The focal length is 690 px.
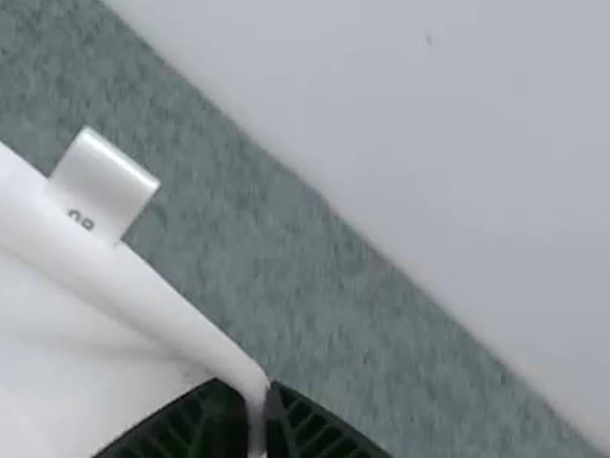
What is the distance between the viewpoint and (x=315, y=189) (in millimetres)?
474

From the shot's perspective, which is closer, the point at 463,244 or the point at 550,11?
the point at 550,11

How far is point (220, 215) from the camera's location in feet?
1.365

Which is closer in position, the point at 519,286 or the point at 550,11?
the point at 550,11

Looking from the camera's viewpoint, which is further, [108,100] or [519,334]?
[519,334]

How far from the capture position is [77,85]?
394 mm

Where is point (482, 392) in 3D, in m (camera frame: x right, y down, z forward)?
(0.127, 0.118, 0.495)

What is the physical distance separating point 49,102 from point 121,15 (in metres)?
0.082

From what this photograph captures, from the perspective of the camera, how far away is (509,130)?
1.308 feet

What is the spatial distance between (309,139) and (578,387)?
0.876 ft

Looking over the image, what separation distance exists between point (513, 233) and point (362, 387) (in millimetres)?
137

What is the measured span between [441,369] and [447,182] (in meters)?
0.133

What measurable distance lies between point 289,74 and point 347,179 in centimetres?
8.0

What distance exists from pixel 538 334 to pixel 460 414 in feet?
0.263

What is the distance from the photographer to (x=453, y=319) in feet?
1.675

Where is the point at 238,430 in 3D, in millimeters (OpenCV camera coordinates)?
(-12, 37, 123)

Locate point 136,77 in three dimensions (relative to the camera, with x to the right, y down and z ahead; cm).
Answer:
(-10.2, -9.2, 41.9)

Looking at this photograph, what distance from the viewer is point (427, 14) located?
0.374 metres

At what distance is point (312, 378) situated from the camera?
404 millimetres

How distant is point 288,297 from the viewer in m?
0.420

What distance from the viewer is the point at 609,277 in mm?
432
